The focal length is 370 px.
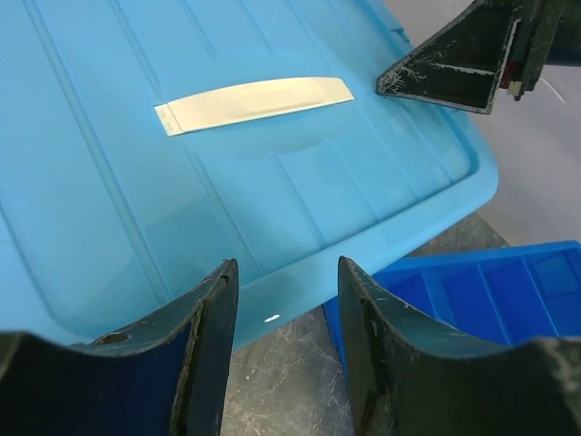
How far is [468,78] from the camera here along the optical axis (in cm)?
23.7

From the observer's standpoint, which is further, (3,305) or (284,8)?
(284,8)

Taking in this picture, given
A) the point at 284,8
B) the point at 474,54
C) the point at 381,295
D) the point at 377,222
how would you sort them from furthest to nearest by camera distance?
the point at 284,8 → the point at 474,54 → the point at 377,222 → the point at 381,295

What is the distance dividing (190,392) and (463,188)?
0.724 feet

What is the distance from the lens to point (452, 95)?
24.7 centimetres

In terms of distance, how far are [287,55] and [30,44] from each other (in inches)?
5.61

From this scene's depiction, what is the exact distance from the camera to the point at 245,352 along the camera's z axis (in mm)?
334

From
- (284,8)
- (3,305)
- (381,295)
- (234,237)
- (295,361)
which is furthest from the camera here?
(295,361)

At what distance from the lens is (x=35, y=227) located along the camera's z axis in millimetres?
149

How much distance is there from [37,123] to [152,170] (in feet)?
0.18

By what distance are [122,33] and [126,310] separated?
6.01 inches

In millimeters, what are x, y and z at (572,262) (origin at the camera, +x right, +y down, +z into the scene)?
(360, 57, 466)

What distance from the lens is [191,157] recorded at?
7.32 inches

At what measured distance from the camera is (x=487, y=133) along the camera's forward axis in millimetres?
517

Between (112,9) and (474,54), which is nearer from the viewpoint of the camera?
(112,9)

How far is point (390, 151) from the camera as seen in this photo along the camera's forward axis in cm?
23.6

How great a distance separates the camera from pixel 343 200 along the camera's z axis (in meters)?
0.21

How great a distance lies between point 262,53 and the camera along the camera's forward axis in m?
0.24

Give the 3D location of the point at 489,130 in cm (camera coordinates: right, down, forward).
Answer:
(27.8, -12.1, 51.3)

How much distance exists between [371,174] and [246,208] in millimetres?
83

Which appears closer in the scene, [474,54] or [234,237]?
[234,237]

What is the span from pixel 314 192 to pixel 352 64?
12.2cm

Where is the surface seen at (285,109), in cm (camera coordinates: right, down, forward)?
(-0.3, -6.6, 22.6)
